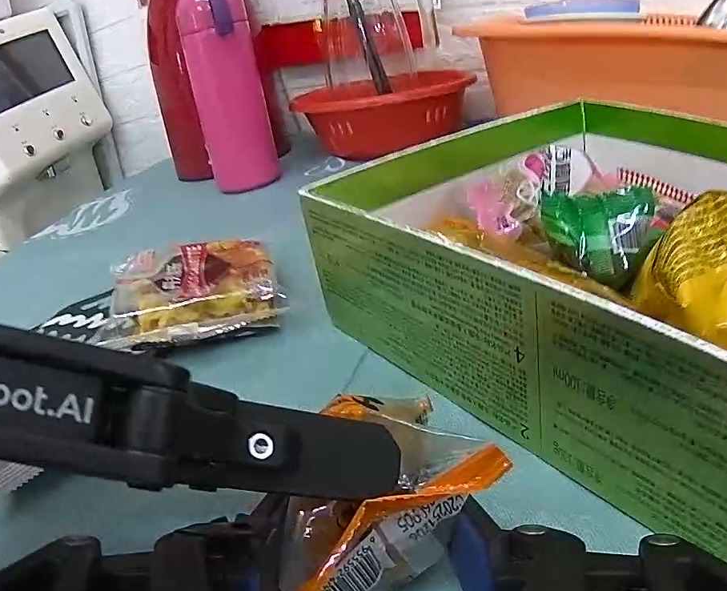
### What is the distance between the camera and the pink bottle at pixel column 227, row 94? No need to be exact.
51cm.

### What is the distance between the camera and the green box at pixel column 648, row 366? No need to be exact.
13cm.

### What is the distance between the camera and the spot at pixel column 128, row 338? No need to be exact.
28cm.

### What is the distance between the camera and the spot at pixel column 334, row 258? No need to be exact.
26cm.

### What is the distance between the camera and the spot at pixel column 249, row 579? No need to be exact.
9cm.

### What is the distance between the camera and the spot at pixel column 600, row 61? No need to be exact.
35cm.

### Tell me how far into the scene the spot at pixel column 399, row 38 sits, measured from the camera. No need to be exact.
57cm.

